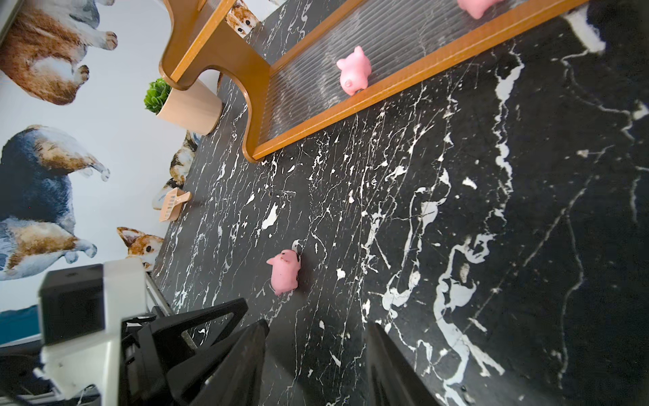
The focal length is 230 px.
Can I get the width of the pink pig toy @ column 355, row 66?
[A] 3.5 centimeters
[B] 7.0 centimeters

A

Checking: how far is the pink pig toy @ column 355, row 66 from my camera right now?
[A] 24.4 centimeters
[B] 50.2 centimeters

A

